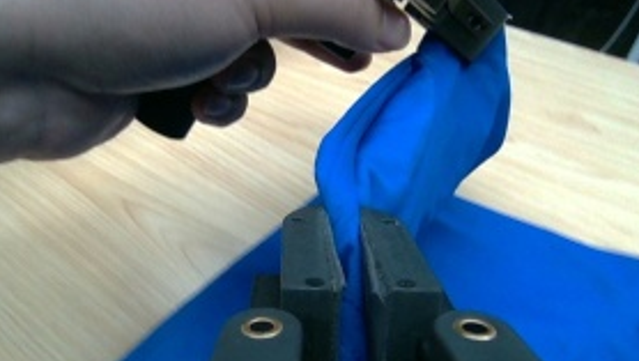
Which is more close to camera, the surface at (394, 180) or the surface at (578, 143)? surface at (394, 180)
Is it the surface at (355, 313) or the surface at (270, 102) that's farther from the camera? surface at (270, 102)
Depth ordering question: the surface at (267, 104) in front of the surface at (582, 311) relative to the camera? No
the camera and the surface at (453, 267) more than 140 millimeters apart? Yes
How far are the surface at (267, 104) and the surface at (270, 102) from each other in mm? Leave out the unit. 3
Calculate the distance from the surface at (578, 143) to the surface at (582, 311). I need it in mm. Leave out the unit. 175
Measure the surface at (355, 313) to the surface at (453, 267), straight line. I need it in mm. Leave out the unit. 163
